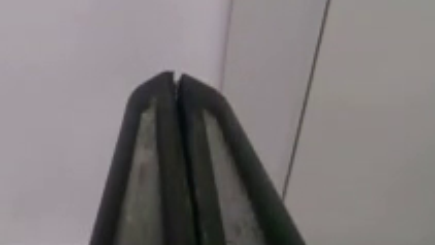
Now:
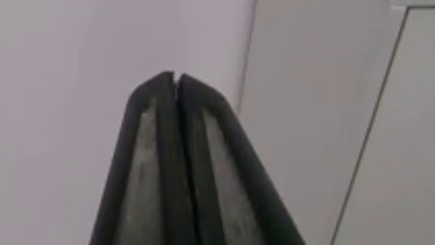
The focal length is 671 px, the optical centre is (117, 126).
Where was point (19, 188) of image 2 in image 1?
[27, 129]
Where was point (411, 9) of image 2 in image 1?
out of view
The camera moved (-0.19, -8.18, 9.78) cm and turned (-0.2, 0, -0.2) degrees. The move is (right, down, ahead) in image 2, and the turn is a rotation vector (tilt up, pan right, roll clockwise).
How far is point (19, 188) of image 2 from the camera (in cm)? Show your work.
Same point in image 1: (27, 129)
Lens distortion: small
Without the rotation = (27, 129) rotated by (0.2, 0, 0.2) degrees = (27, 126)
Disparity in y = 126 - 188 = -62 px
Pixels from centre = 126 - 126 = 0 px
Depth = (focal length × move down - pixels from centre × move ahead) / disparity = (671 × (-8.18) - 0 × 9.78) / (-62) = (-5488.78 - 0) / (-62) = -5488.78 / (-62) = 88.5 cm
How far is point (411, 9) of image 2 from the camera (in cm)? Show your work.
Same point in image 1: out of view, so can't triangulate
Depth by eye ≈ 38.5 cm
